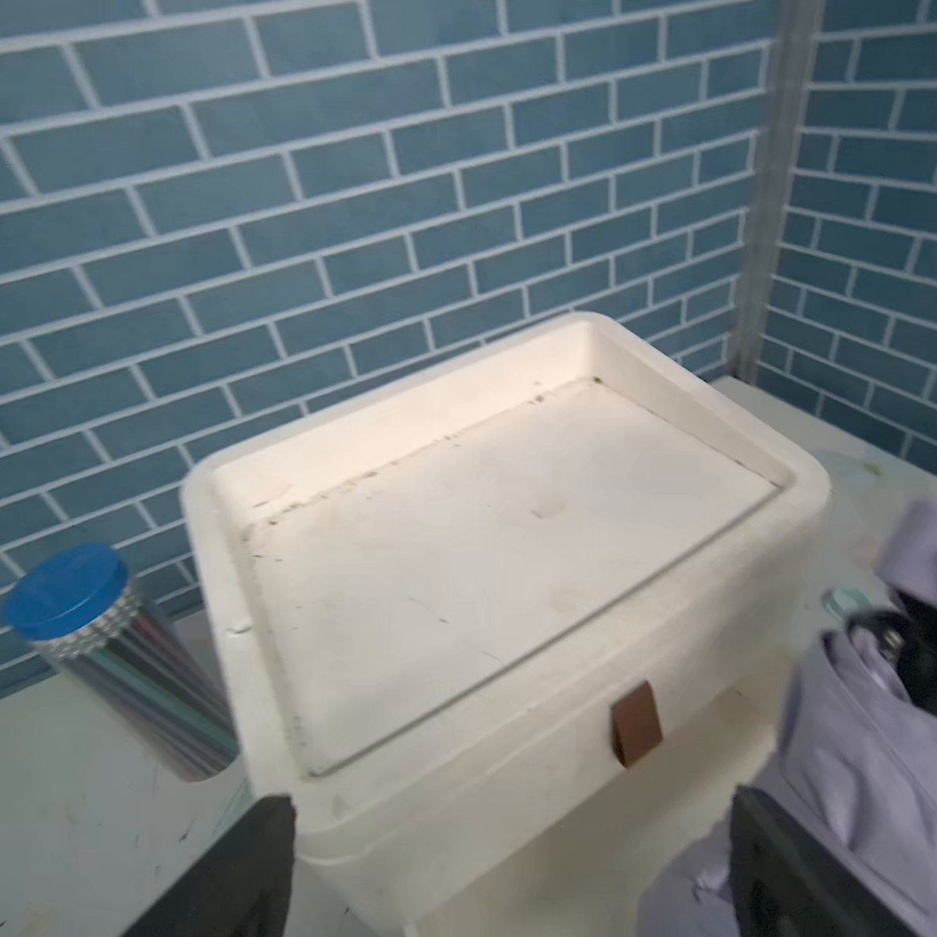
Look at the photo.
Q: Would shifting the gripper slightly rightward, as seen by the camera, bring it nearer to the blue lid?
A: no
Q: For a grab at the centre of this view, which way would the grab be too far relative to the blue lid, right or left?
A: right
